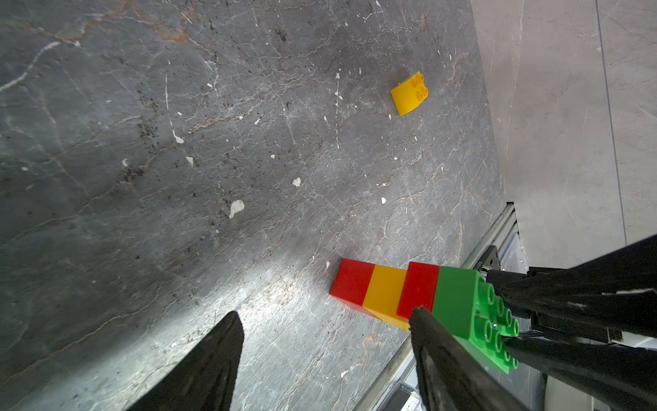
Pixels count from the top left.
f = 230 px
Q: Does the long green lego brick located at (471, 311) appear on the left or right relative to the tool tip?
A: right
Q: Which way should the end effector shift to line up with the yellow brick located at (386, 283), left or right?
A: right
Q: Would the gripper still be short of the yellow brick located at (386, 283) after advancing 9.3 centimeters in the direction it points?
A: no
